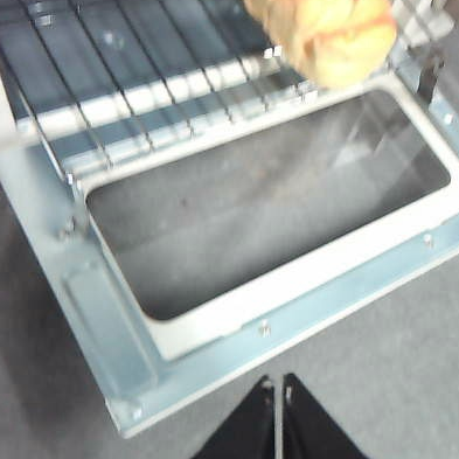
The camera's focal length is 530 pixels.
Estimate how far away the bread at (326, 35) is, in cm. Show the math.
Actual size ≈ 7.0 cm
Edges: (269, 35), (395, 35)
Apparent size = 395 - 269 = 126 px
Distance from the camera = focal length * actual size / apparent size = 530 * 7.0 / 126 = 29.4 cm
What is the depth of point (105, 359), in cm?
25.3
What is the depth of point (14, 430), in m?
0.269
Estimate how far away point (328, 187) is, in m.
0.380
